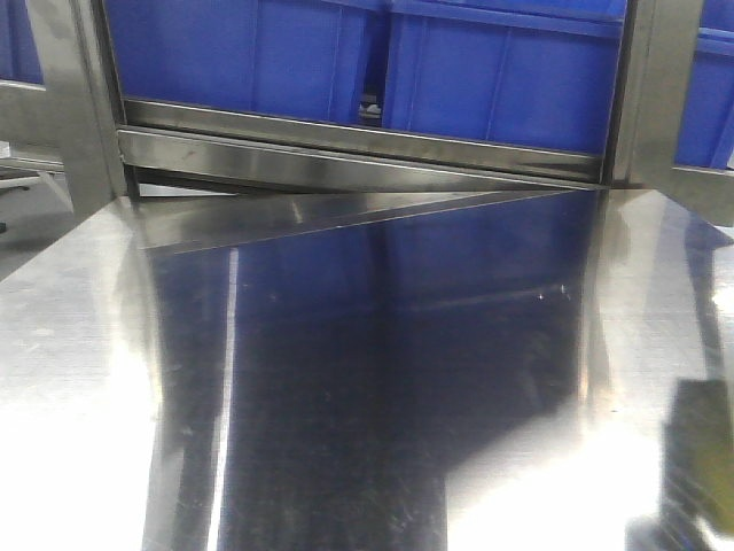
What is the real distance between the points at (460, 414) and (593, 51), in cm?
56.3
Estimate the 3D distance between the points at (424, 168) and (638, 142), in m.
0.24
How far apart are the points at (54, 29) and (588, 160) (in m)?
0.63
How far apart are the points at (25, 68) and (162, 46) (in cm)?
18.0
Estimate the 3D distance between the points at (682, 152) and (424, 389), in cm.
59.7
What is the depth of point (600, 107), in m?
0.70
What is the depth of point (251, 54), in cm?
70.0
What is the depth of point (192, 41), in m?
0.69
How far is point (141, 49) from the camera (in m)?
0.70
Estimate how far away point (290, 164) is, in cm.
65.5
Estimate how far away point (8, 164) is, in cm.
71.3
